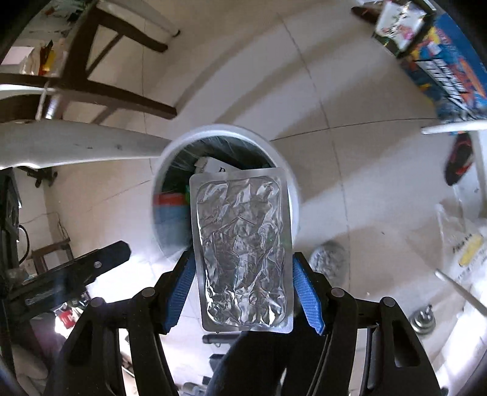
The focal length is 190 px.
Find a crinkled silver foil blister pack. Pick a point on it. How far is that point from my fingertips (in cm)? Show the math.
Where the fingertips would meet: at (244, 257), depth: about 12.9 cm
Crinkled silver foil blister pack: at (242, 244), depth: about 11.6 cm
Ahead = object depth - fingertip depth = 11.6 - 12.9 = -1.3 cm
Right of the fingertips: about -0.1 cm
Down from the fingertips: about -1.2 cm
Distance = sqrt(ahead^2 + right^2 + down^2) = sqrt((-1.3)^2 + (-0.1)^2 + (-1.2)^2) = 1.8 cm
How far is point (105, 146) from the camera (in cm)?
24.5
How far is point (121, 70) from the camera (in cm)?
61.2
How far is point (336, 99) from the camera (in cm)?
40.4
